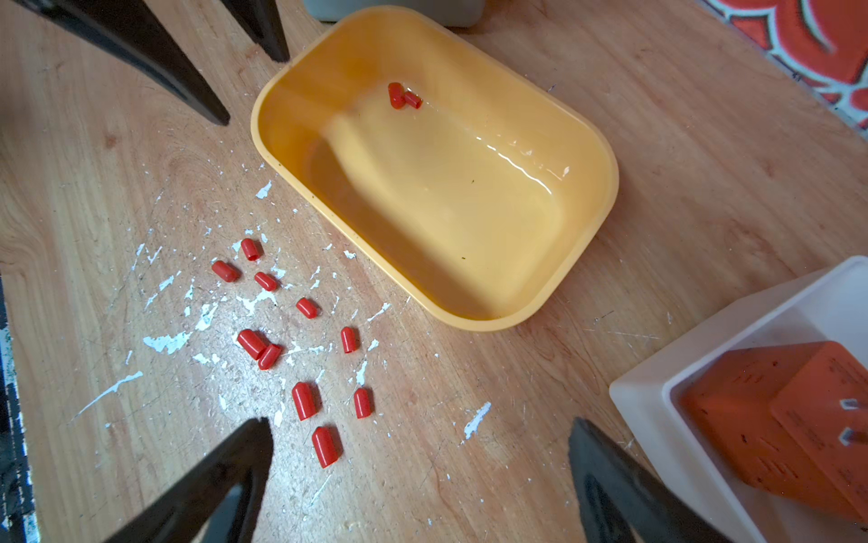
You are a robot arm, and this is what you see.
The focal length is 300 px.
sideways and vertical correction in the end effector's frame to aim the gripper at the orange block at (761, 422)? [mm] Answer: 179 mm to the right, 55 mm down
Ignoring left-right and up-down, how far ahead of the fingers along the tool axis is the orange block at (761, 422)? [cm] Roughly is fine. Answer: 5 cm
